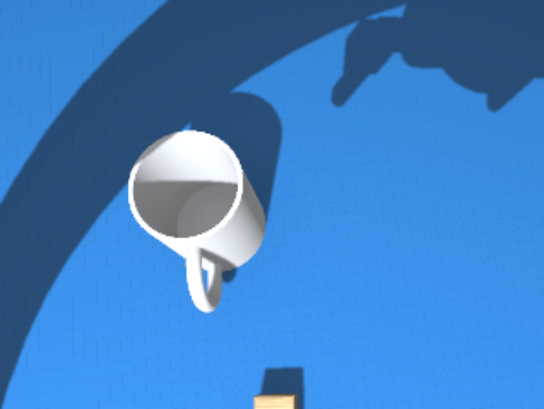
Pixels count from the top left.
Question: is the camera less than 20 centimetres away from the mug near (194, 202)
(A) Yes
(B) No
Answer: (B)

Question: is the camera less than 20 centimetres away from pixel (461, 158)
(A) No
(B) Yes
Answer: (A)

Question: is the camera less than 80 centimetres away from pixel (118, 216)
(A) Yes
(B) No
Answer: (A)

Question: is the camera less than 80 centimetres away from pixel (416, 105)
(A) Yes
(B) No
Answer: (A)

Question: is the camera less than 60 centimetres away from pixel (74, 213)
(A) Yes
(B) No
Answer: (A)

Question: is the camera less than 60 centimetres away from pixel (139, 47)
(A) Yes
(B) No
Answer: (A)

